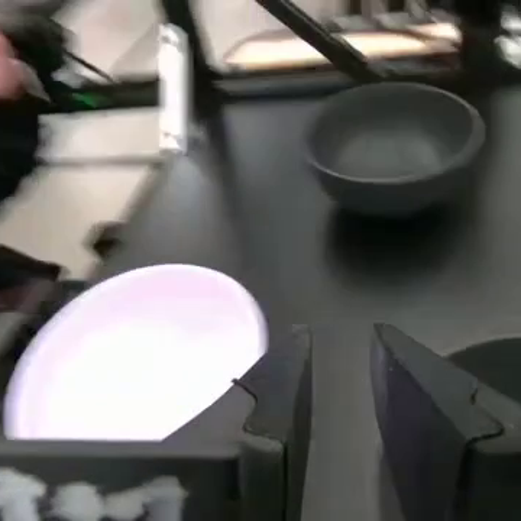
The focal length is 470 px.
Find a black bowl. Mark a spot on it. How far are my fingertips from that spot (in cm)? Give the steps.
Where the fingertips would meet: at (339, 341), depth ~ 10.9 cm
Black bowl: at (397, 136), depth ~ 47.0 cm
Forward = object depth - fingertip depth = 47.0 - 10.9 = 36.1 cm
Right of the fingertips ~ 9.4 cm
Down from the fingertips ~ -14.6 cm
Total distance = sqrt(forward**2 + right**2 + down**2) = sqrt(36.1**2 + 9.4**2 + (-14.6)**2) = 40.1 cm
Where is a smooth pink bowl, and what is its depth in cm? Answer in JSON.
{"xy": [136, 356], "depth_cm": 33.6}
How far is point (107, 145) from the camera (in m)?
0.658
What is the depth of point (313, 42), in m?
0.593
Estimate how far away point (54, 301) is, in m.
0.415
